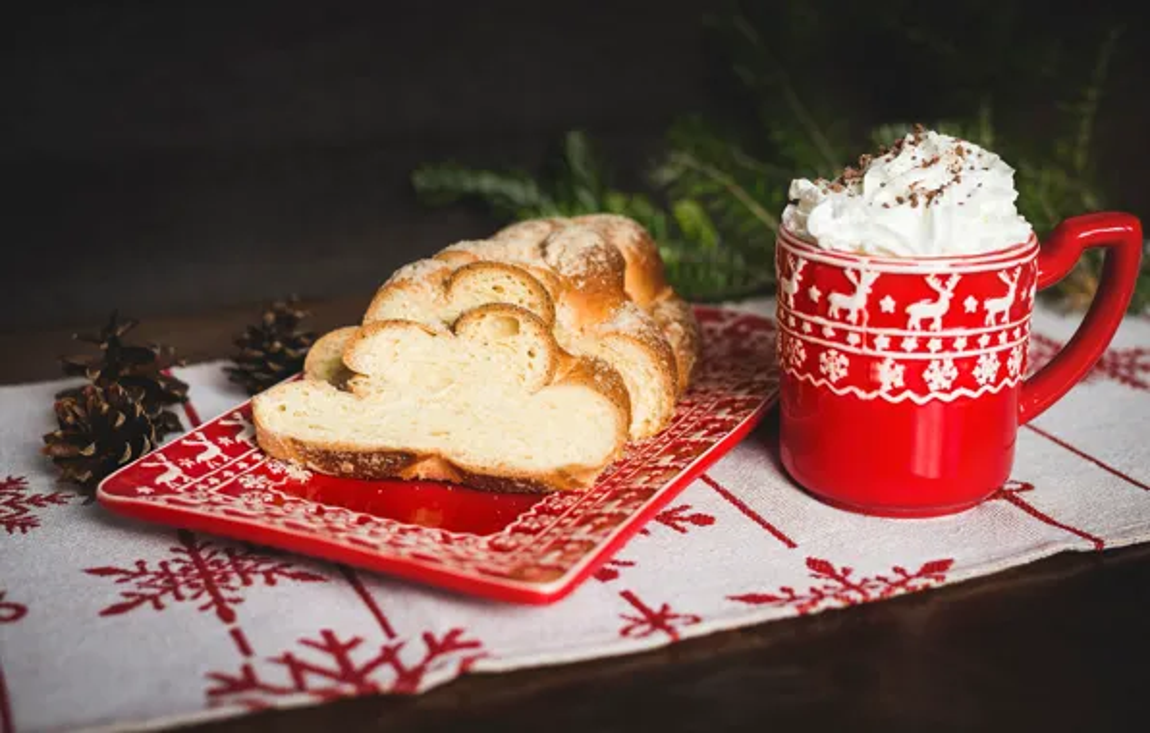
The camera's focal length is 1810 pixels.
[request] Looking at this photo, what's the depth of the red square plate at x=458, y=515 in cm? Tell me briefly.
[reply] Somewhere near 62.9 cm.
[request] Need depth of the braided bread loaf at x=496, y=365 from the camera. (in cm) Tell me briefly.
[reply] I'd estimate 65.9 cm.
[request] Estimate, in the real 3D scene, the distance from the red square plate at x=458, y=515 to the red ceramic mug at x=930, y=365. (in cm) Tell me briefly.
[reply] It comes to 17.0 cm.
[request] Is the point at x=523, y=575 at a shallower depth than the point at x=460, y=305?
[reply] Yep.
